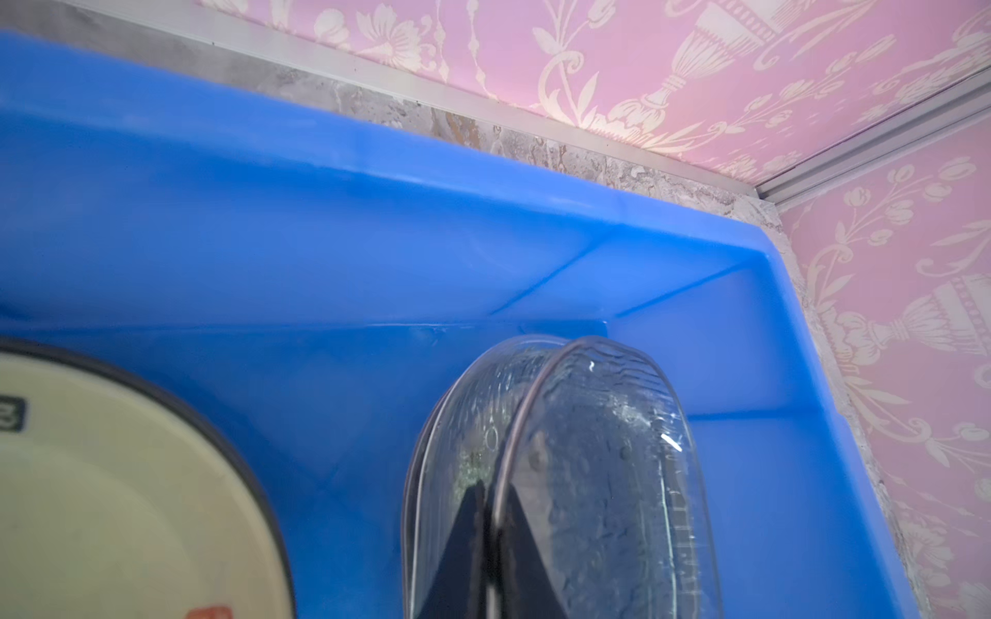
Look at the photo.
How far must the jaws travel forward to reach the level of the plastic bin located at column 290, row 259, in mm? 23 mm.
The plastic bin: left or right of the hand? Left.
In the wrist cam, what up/down offset separates the end effector's pointing axis from the plastic bin, in mm? Up by 58 mm.
